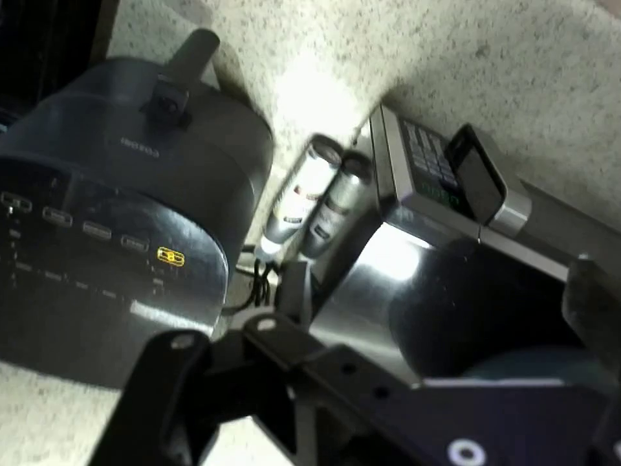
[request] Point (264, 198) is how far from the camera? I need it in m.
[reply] Depth: 0.76 meters.
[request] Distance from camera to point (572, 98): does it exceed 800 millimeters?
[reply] No
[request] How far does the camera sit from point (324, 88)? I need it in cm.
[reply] 65 centimeters from the camera.
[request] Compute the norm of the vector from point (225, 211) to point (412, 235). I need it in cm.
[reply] Around 18 centimeters, point to point.
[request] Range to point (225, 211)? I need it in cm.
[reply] 47 centimeters from the camera.
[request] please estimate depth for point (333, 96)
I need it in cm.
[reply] Looks like 66 centimeters.
